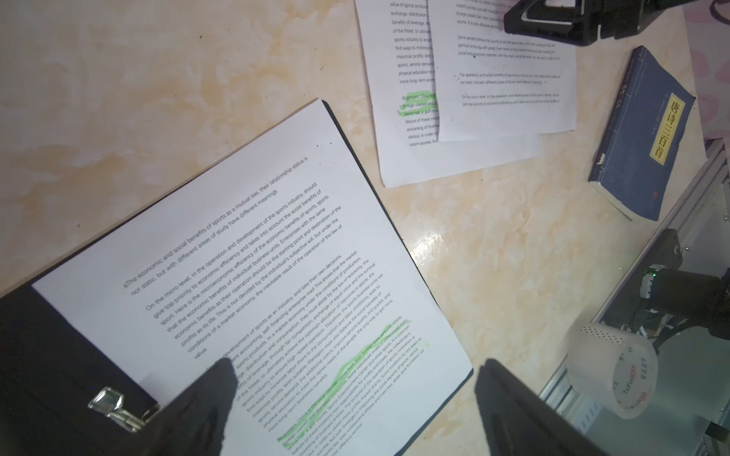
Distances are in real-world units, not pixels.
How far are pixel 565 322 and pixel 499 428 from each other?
35.7 centimetres

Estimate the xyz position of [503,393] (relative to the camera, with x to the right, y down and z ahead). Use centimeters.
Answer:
(4.5, 4.7, 7.8)

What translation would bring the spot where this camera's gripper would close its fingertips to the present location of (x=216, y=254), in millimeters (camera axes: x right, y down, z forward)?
(-99, -33, 89)

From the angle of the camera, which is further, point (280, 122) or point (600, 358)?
point (600, 358)

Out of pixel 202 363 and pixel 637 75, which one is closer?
pixel 202 363

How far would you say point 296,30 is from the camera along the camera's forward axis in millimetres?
190

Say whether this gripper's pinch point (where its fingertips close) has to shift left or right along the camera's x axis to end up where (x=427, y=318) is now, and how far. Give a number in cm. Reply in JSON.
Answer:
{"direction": "right", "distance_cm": 7.2}

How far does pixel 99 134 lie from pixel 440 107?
257 mm

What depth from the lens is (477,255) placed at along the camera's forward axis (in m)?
0.275

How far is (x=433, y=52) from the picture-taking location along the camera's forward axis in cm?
23.3

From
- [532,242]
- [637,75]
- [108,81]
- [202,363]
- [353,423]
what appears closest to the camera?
[108,81]

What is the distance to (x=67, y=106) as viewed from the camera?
14.9 cm

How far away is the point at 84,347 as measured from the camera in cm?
16.0

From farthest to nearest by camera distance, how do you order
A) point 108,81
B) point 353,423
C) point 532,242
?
point 532,242, point 353,423, point 108,81

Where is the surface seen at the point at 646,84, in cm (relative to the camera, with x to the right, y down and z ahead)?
(38.9, -18.0, 34.1)

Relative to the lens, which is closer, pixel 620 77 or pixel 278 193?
pixel 278 193

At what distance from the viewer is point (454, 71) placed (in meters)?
0.243

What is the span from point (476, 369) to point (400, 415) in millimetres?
102

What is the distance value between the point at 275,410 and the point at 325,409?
4.3cm

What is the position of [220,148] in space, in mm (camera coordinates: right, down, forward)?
(-95, -53, 179)

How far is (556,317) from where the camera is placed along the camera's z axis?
13.19 inches

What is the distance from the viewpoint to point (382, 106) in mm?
220

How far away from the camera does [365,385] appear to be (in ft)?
0.775

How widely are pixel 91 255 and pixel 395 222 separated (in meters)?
0.215

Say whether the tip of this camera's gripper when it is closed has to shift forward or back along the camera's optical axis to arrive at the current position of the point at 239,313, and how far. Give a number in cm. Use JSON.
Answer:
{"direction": "forward", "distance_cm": 9.7}

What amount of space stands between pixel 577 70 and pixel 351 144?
1.007 feet

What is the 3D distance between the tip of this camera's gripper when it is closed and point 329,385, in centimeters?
15.2
